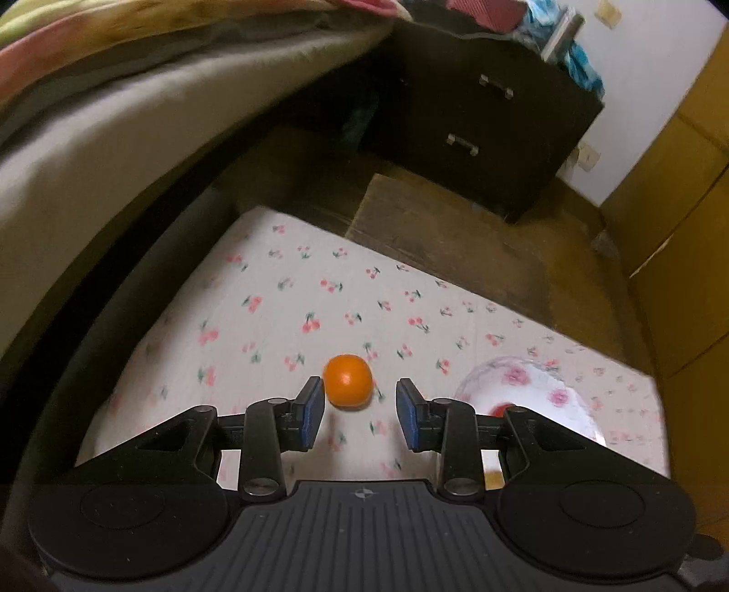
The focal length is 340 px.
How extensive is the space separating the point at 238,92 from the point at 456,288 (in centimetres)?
26.5

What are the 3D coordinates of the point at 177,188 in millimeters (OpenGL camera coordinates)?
(-132, 85, -206)

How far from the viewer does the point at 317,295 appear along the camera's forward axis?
0.275m

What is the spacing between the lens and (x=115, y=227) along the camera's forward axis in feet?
0.521

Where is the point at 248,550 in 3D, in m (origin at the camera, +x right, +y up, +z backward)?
(-0.019, -0.039, -0.043)

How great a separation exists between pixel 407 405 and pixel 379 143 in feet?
3.058

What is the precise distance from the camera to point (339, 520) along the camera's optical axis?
5.2 cm

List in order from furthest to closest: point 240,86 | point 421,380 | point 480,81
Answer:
point 480,81 > point 421,380 > point 240,86

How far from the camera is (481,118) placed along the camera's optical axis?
0.764 meters

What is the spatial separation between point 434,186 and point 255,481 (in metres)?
1.014

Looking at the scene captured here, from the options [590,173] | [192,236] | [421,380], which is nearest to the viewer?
[192,236]

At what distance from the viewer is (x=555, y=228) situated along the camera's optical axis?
1.126 meters

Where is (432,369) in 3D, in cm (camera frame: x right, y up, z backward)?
(5.7, -5.0, -27.2)

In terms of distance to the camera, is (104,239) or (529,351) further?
(529,351)

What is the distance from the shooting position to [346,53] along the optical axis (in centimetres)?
39.2

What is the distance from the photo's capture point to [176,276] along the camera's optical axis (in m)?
0.223

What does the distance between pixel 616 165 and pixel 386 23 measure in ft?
3.610

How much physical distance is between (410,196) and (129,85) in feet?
1.178

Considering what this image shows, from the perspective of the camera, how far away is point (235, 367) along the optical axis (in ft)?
0.707

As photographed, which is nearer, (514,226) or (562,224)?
(514,226)

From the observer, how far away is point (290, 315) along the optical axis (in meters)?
0.256

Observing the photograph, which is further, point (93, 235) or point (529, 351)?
point (529, 351)

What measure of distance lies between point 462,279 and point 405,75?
675 millimetres
